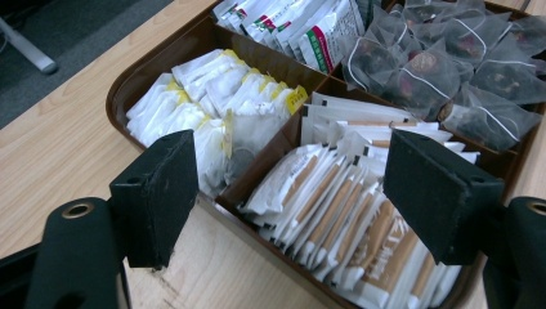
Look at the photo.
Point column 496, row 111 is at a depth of 17.2 centimetres.
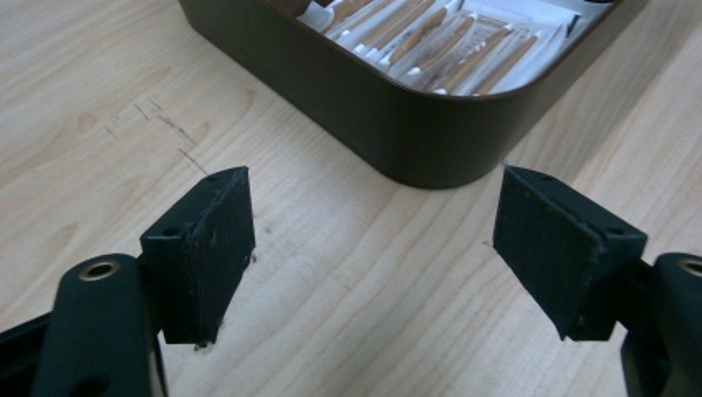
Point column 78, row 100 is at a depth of 21.8 centimetres.
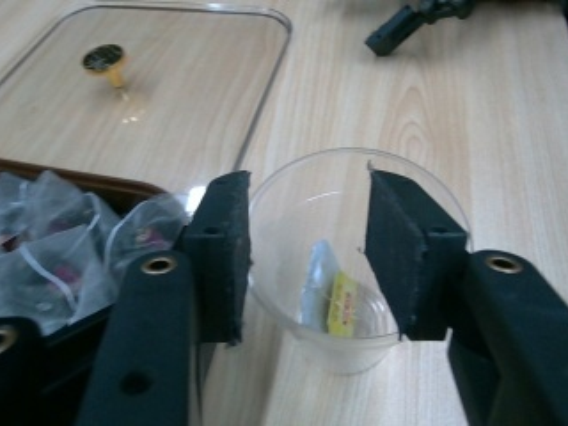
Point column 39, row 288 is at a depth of 15.3 centimetres.
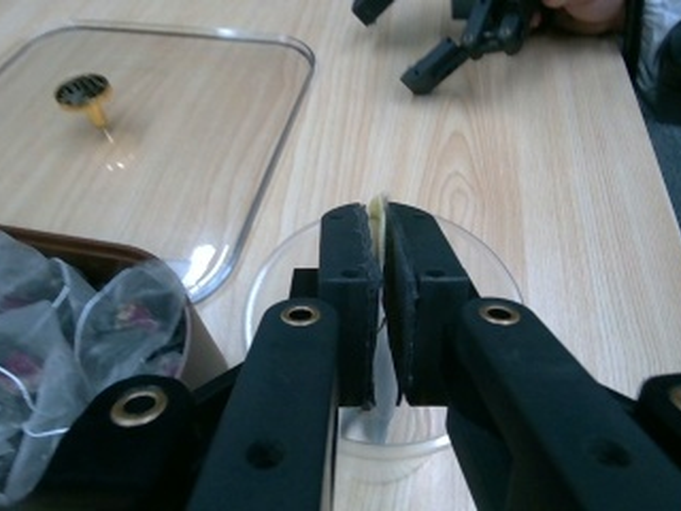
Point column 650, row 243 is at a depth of 24.2 centimetres.
